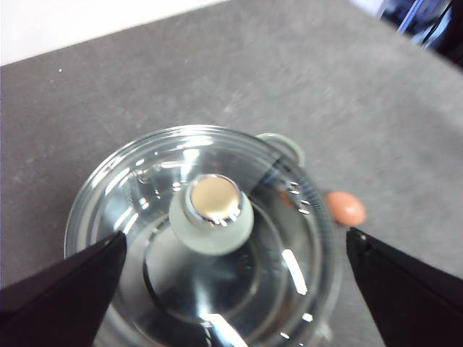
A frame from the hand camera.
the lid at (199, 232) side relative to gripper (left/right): left
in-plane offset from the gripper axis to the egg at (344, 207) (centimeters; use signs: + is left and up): [-15, -14]
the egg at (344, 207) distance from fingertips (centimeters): 37
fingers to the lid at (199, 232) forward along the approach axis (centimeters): 11
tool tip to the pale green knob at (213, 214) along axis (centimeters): 11
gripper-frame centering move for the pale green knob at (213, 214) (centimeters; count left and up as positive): [2, -5]
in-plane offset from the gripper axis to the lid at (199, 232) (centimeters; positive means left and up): [3, -6]
